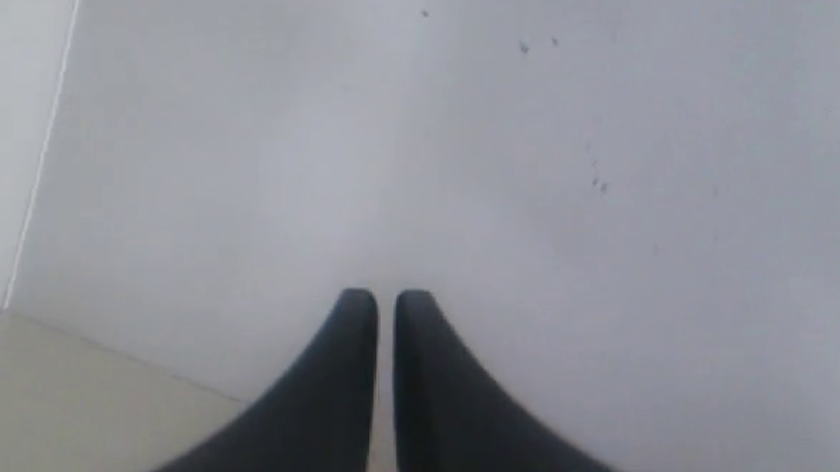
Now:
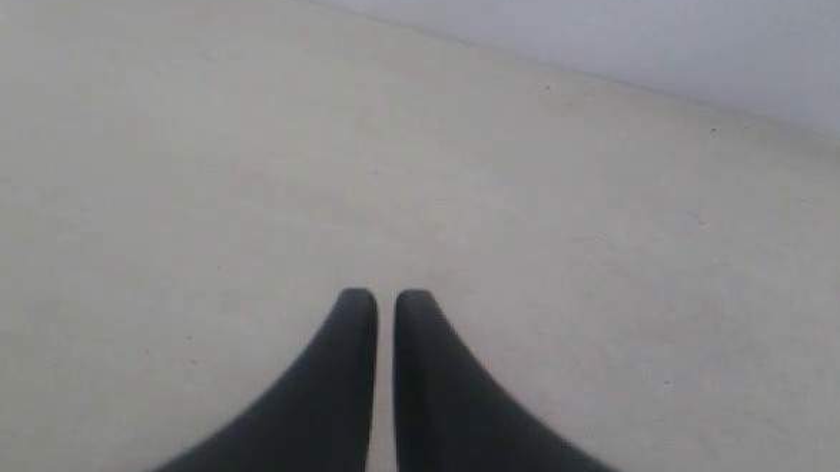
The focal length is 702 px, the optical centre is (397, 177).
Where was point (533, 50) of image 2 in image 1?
hidden
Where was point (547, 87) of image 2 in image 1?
out of view
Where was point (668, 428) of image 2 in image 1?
out of view
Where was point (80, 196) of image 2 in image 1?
out of view
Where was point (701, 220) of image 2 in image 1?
out of view
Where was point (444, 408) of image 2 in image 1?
on the gripper
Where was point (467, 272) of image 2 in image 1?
out of view
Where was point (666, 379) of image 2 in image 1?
out of view
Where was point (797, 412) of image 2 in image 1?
out of view
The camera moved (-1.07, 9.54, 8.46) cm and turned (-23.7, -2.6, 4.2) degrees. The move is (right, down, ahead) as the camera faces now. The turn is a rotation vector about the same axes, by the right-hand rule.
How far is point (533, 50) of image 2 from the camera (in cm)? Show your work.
Same point in image 1: hidden, so can't triangulate
Depth by eye ≈ 66.9 cm
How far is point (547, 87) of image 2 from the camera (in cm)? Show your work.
Same point in image 1: out of view, so can't triangulate
Depth by eye ≈ 62.8 cm
